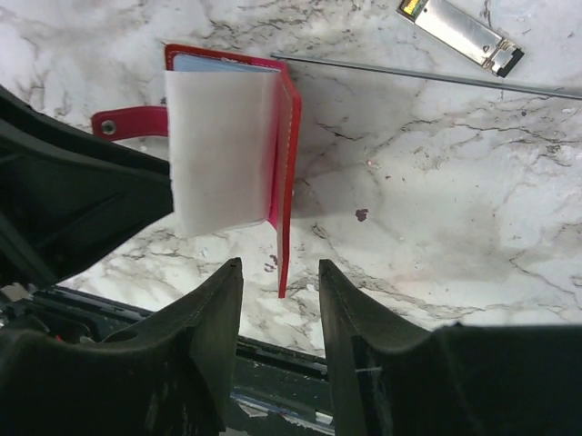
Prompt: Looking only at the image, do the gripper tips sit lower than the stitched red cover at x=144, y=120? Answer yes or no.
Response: yes

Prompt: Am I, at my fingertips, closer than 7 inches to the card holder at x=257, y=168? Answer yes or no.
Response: yes

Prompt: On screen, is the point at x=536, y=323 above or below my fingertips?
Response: below

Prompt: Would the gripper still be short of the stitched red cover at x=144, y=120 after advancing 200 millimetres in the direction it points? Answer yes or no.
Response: no

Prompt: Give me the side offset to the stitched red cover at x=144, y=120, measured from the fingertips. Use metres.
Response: left 0.095

